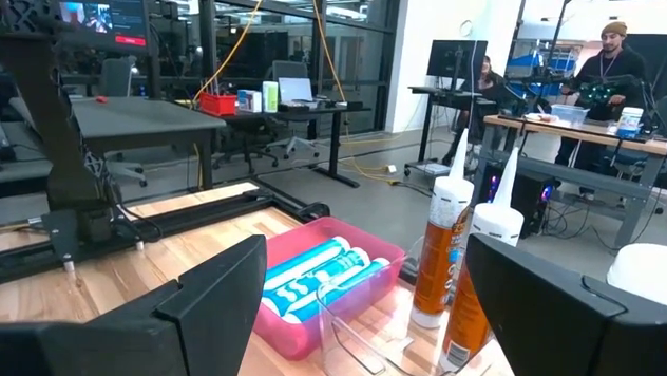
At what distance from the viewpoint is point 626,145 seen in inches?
88.04

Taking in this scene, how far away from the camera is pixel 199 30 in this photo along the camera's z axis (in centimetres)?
353.6

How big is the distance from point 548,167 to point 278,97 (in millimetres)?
2176

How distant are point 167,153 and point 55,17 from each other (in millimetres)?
3591

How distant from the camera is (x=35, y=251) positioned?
611mm

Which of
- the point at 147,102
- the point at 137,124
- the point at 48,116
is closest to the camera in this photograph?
the point at 48,116

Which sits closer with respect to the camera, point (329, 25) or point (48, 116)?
point (48, 116)

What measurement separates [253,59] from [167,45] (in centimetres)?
89.4

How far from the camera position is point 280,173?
12.069 ft

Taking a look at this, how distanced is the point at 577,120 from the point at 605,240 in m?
0.968

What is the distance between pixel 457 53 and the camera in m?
3.198

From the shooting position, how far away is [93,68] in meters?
3.202

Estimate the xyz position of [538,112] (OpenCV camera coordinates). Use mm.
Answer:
(1718, -630, 2803)

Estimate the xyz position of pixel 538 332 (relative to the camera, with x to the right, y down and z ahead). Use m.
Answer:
(0.045, 0.032, 0.073)

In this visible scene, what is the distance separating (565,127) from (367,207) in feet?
5.279

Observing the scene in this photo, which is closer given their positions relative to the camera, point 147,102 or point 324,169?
point 147,102

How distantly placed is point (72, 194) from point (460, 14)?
585.7 centimetres

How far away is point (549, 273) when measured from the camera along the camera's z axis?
74 millimetres

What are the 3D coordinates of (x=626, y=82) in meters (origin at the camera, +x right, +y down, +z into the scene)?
(2.196, -0.787, 2.490)

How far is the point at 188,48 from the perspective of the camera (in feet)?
11.736

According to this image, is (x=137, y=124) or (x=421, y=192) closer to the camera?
(x=137, y=124)

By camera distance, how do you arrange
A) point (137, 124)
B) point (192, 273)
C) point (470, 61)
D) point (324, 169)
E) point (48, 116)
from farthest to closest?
point (324, 169) > point (470, 61) > point (137, 124) > point (48, 116) > point (192, 273)

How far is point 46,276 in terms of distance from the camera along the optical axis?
0.577 m
